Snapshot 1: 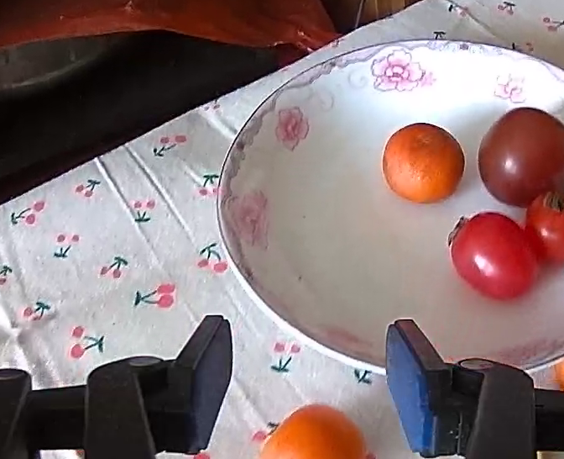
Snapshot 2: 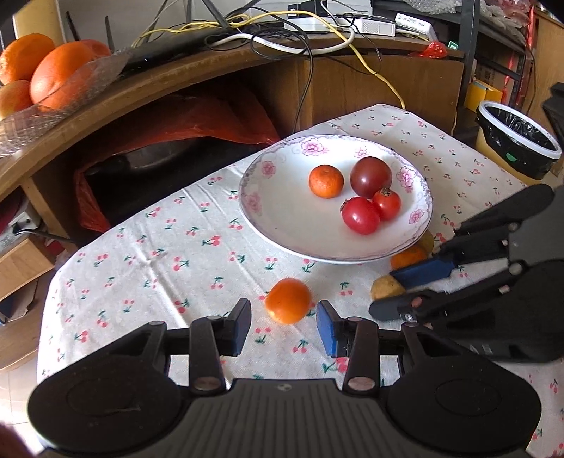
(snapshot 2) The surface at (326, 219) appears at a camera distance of 0.241 metres.
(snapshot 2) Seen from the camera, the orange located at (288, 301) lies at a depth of 0.159 metres.
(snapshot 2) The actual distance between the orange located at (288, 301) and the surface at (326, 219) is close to 0.106 metres.
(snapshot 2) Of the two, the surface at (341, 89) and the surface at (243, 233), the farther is the surface at (341, 89).
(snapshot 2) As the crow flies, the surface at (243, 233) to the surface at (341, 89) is 0.286 metres.
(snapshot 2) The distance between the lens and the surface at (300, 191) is 0.267 metres.
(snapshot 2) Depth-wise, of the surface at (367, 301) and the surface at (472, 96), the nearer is the surface at (367, 301).
